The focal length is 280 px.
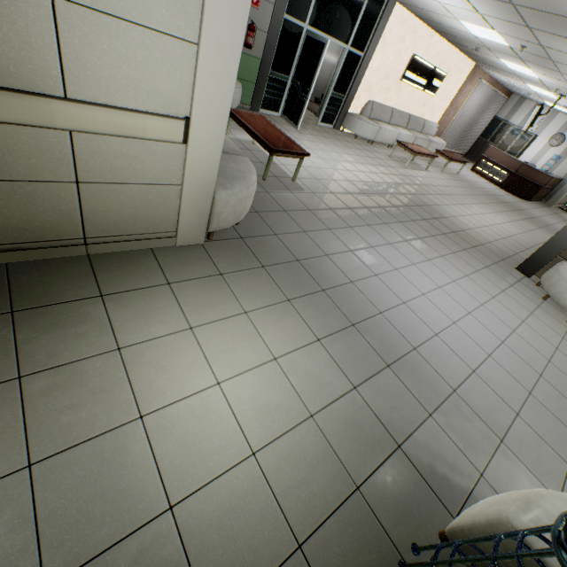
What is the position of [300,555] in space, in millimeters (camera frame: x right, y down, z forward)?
(90, 1418, 1480)

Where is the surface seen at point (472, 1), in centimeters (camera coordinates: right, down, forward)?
(336, -502, 504)

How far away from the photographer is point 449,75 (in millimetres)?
10750

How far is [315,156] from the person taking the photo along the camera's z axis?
6586 mm

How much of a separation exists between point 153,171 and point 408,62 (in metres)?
10.7

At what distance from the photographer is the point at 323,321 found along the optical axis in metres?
2.78

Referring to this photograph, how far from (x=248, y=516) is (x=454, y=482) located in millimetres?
1533

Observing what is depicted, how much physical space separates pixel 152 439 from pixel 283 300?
157 cm

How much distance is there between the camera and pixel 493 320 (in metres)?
3.95

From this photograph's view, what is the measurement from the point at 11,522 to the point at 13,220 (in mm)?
1754

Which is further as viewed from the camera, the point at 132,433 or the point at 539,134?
the point at 539,134

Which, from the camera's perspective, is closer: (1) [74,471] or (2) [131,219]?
(1) [74,471]

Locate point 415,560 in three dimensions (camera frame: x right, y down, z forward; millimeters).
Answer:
(765, 1598, 1637)

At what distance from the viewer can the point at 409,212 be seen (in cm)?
604

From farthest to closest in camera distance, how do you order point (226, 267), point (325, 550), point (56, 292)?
1. point (226, 267)
2. point (56, 292)
3. point (325, 550)

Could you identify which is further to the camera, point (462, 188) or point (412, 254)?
point (462, 188)

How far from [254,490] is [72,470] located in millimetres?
942

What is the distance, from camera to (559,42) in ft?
16.4

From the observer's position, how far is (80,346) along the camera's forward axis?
1839mm

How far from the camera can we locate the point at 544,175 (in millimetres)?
11758

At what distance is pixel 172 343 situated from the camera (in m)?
2.07

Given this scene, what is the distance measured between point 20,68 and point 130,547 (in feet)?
7.95

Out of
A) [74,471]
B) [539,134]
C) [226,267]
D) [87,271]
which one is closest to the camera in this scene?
[74,471]
